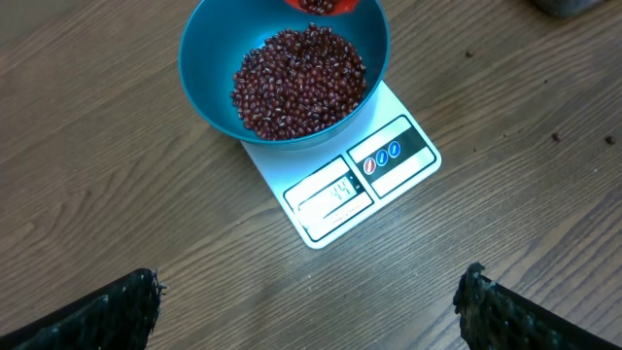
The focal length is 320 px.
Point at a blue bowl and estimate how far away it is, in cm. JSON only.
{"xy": [229, 25], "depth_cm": 29.3}
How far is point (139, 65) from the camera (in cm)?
38.3
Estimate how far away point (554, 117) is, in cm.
31.2
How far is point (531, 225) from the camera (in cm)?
28.8
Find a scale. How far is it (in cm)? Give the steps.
Pixel: (333, 180)
Opposite edges: (277, 198), (409, 112)
Size in pixels = √((409 - 277)² + (198 - 112)²) = 158 px
Physical size ≈ 15.2 cm
Distance = focal length · physical size / size in pixels = 320 · 15.2 / 158 = 30.8 cm
